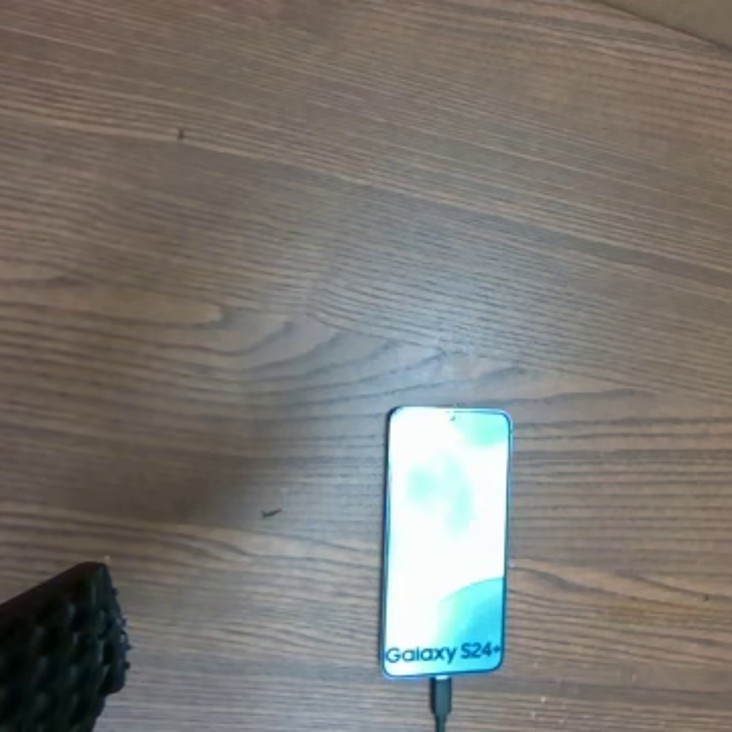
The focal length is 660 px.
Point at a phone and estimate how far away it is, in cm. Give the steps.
Pixel: (448, 444)
Edges: (442, 673), (450, 409)
Size in the image = √((450 - 442)² + (673 - 409)²) = 264 px
Actual size ≈ 15.5 cm
Distance from the camera = focal length × actual size / size in the image = 660 × 15.5 / 264 = 38.8 cm
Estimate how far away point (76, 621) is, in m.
0.077
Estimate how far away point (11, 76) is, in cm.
34.8
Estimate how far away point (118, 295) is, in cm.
35.7
